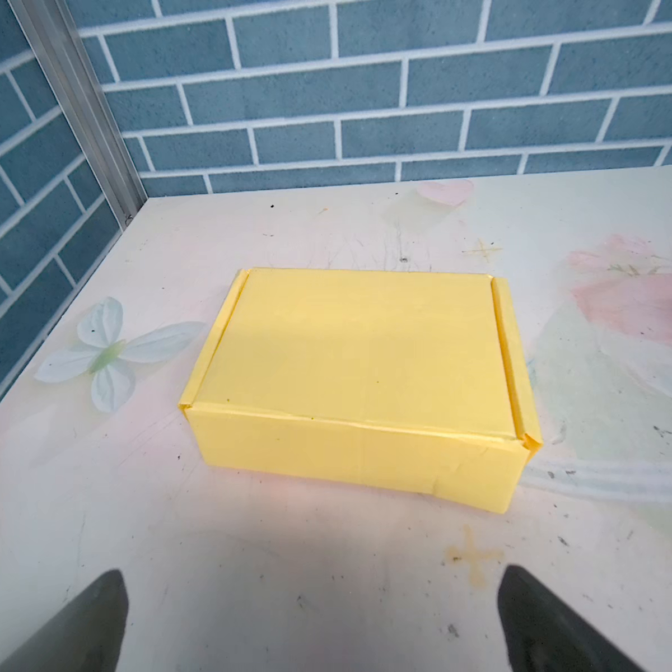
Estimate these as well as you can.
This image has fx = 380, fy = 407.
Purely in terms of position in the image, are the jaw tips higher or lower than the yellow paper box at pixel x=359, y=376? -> lower
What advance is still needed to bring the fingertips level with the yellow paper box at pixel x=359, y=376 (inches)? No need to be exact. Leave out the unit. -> 4
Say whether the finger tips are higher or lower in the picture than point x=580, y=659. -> higher
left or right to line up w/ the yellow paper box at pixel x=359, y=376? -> right
